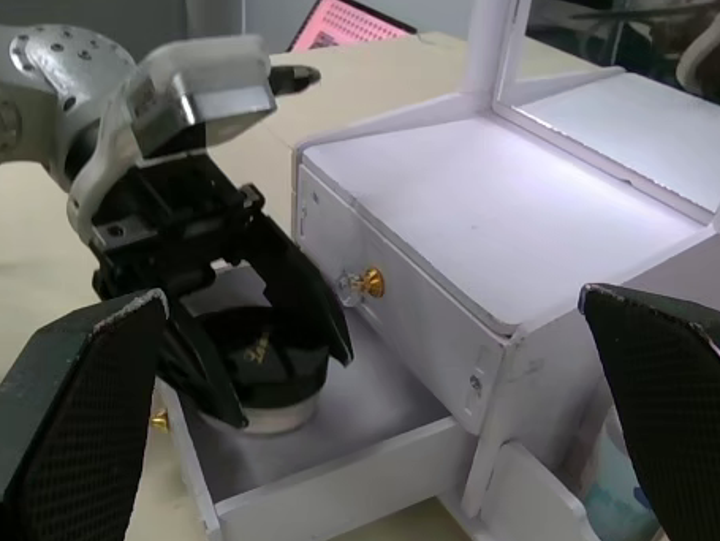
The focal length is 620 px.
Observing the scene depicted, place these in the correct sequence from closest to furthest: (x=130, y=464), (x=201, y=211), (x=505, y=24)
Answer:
(x=130, y=464), (x=201, y=211), (x=505, y=24)

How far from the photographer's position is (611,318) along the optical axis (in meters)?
0.10

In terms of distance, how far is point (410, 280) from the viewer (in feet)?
0.83

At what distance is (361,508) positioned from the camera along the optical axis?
26.4 cm

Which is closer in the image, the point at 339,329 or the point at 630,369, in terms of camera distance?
the point at 630,369

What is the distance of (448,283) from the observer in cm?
23.5

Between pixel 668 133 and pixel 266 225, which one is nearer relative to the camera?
pixel 266 225

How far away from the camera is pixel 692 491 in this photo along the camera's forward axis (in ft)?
0.26

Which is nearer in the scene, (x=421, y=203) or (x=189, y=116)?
(x=189, y=116)

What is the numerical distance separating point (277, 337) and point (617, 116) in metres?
0.24

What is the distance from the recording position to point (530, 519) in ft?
0.81

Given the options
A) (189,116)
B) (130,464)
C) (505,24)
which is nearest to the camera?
(130,464)

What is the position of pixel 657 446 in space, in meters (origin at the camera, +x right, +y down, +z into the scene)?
(0.040, 0.024, 0.086)

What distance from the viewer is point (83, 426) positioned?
6.9 centimetres

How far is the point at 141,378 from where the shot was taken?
8.7 centimetres

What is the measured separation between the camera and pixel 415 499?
11.05 inches

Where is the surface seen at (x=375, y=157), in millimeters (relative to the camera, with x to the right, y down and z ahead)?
(8, -57, 312)

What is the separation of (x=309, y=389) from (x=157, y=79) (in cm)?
13.0

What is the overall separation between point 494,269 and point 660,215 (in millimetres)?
96

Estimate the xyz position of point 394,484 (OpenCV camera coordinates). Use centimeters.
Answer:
(1.4, 8.9, 26.5)

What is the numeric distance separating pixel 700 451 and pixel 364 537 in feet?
0.74

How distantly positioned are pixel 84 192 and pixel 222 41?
82mm
